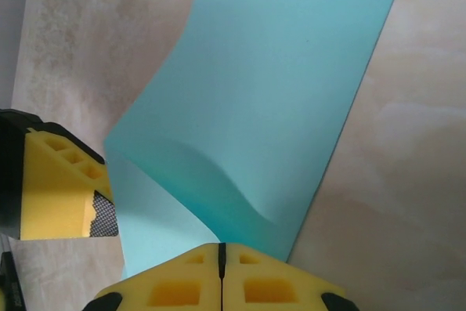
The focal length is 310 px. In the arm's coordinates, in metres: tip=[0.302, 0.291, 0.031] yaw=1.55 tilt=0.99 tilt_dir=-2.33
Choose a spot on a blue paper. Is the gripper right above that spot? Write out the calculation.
Blue paper: pixel (284, 70)
Where the gripper would land: (265, 251)
Gap right in the image ≈ 0.012 m
Gap up in the image ≈ 0.062 m
Image right, in the arm's axes = (cos(yaw), sin(yaw)) = (cos(1.55), sin(1.55)) = (0.021, 1.000)
Image up, in the arm's axes = (-sin(yaw), cos(yaw)) = (-1.000, 0.021)
Move = gap right × image right + gap up × image up = 0.012 × (0.021, 1.000) + 0.062 × (-1.000, 0.021) = (-0.062, 0.013) m
New position = tip + move = (0.302, 0.291) + (-0.062, 0.013) = (0.240, 0.304) m
Distance to move = √((-0.062)² + 0.013²) = 0.063 m
Lined up (within 0.02 m)? 0.063 ≥ 0.02, so no
